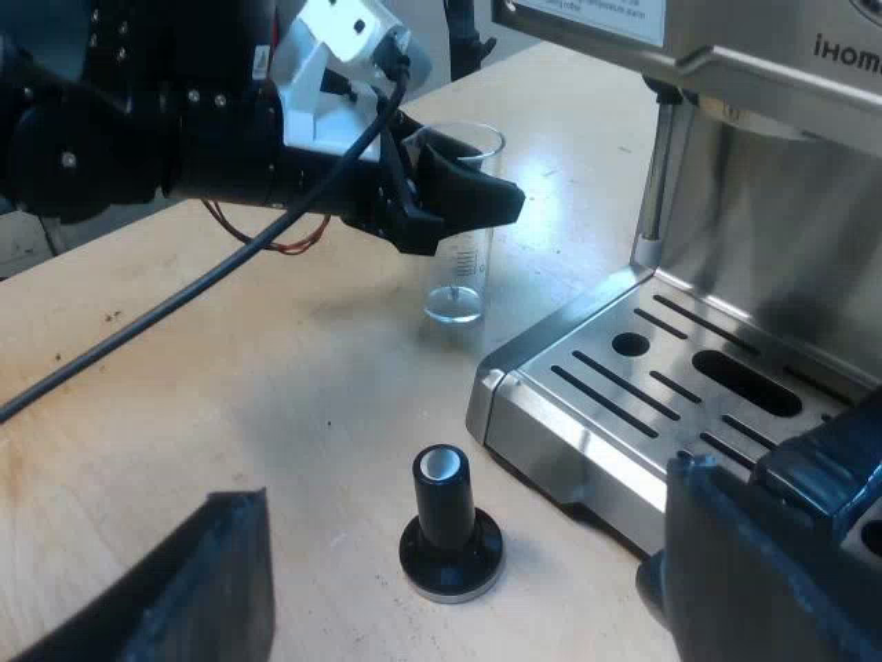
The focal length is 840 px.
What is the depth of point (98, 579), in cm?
41.7
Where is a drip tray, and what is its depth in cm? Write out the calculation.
Location: (663, 375)
Edges: (542, 490), (758, 330)
Size in pixels = √((758 − 542)² + (490 − 330)²) = 269 px
Actual size ≈ 13.7 cm
Distance = focal length × actual size ÷ size in pixels = 840 × 13.7 ÷ 269 = 42.8 cm
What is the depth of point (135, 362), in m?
0.54
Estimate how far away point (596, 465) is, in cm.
38.2
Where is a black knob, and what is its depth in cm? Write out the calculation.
Location: (451, 544)
Edges: (408, 524), (495, 524)
Size in pixels = 495 − 408 = 87 px
Actual size ≈ 4.2 cm
Distance = focal length × actual size ÷ size in pixels = 840 × 4.2 ÷ 87 = 40.6 cm
